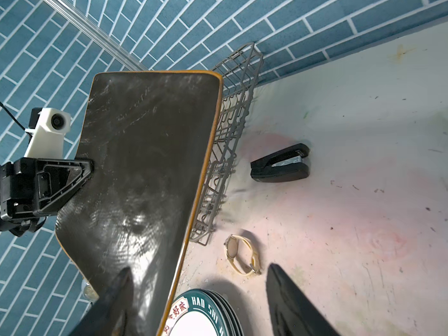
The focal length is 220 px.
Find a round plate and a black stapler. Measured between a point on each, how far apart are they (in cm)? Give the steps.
Round plate: pixel (195, 317), depth ~ 33.9 cm
Black stapler: pixel (280, 167), depth ~ 36.2 cm
Difference in the image plane ~ 26.1 cm
Depth difference = 36.2 - 33.9 = 2.3 cm
Distance = sqrt(difference in the image plane**2 + depth difference**2) = sqrt(26.1**2 + 2.3**2) = 26.2 cm
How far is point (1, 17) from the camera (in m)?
0.602
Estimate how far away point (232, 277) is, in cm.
36.0
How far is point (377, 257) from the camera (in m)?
0.235
